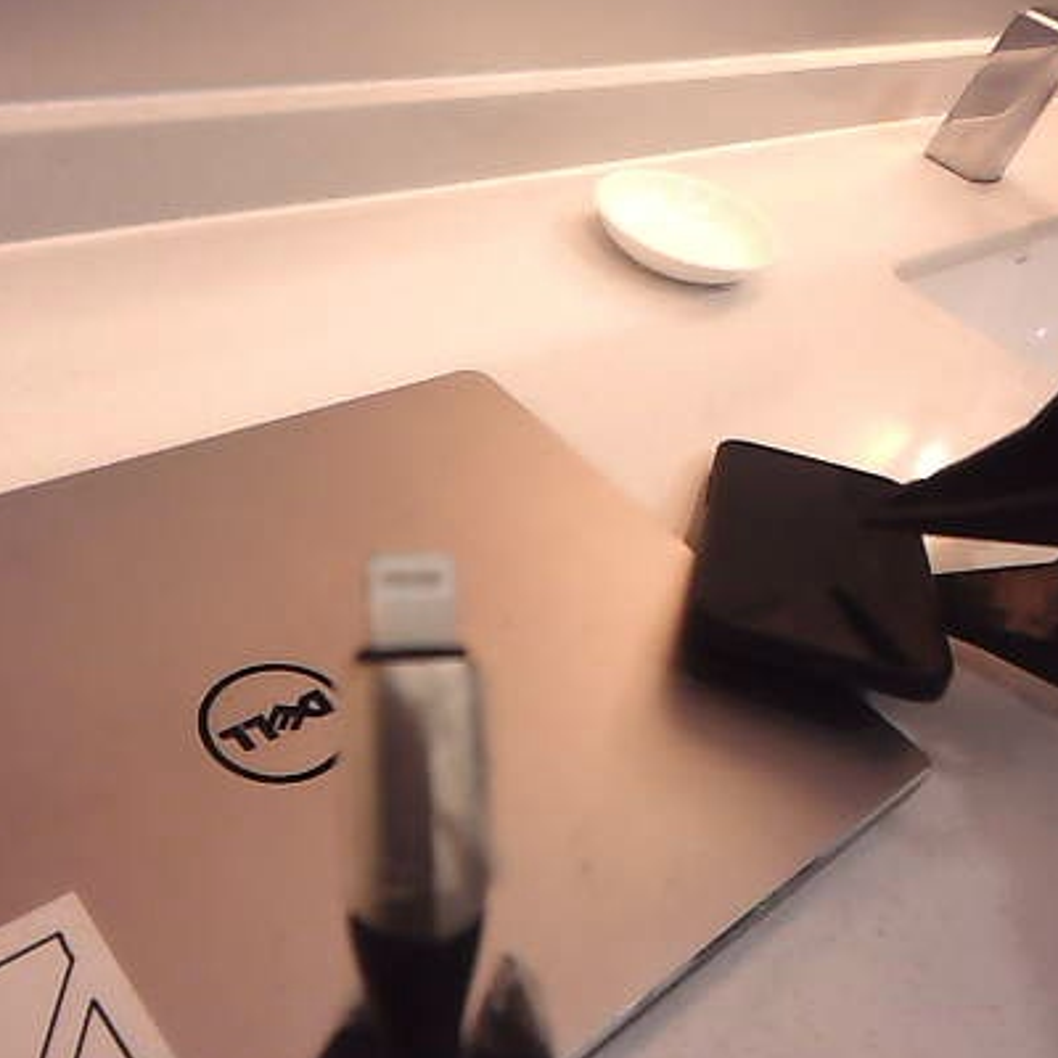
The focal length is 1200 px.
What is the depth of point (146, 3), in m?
0.484
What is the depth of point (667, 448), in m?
0.499
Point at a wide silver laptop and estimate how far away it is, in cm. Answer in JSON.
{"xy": [93, 681], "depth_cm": 31.3}
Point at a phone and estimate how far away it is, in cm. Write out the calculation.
Pixel: (810, 577)
Edge pixels: (690, 537), (936, 598)
Size in pixels = √((936 - 690)² + (598 - 537)²) = 253 px
Physical size ≈ 8.5 cm
Distance from the camera = focal length · physical size / size in pixels = 1200 · 8.5 / 253 = 40.3 cm
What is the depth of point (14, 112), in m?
0.471
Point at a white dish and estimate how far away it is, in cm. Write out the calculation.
Pixel: (686, 226)
Edge pixels: (594, 206), (769, 250)
Size in pixels = √((769 - 594)² + (250 - 206)²) = 180 px
Physical size ≈ 9.9 cm
Distance from the camera = focal length · physical size / size in pixels = 1200 · 9.9 / 180 = 66.0 cm
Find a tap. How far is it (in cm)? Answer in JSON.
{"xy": [1030, 93], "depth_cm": 80.8}
